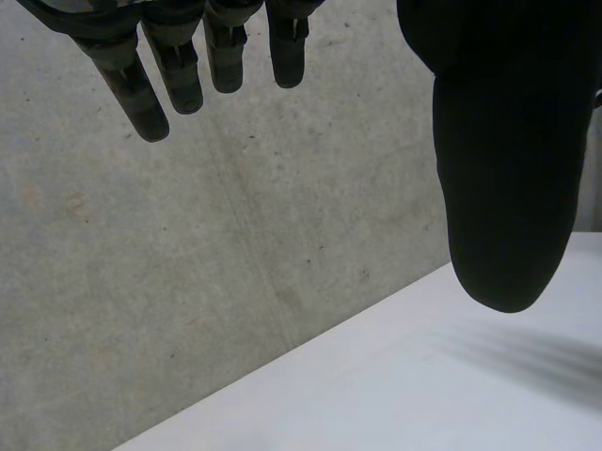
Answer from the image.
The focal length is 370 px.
(1) For the log: distance between the concrete wall at (235, 262) and pixel (30, 23) (cm)?
Solution: 50.8 centimetres
(2) How far does pixel (186, 360) sit from pixel (93, 241) (cm)?
Solution: 26.6 centimetres
(3) does the camera sit more than 20 centimetres from pixel (30, 23)
(yes/no)
Solution: yes
(4) Give me the range from the camera to pixel (206, 357). [cm]
Solution: 68.7 centimetres
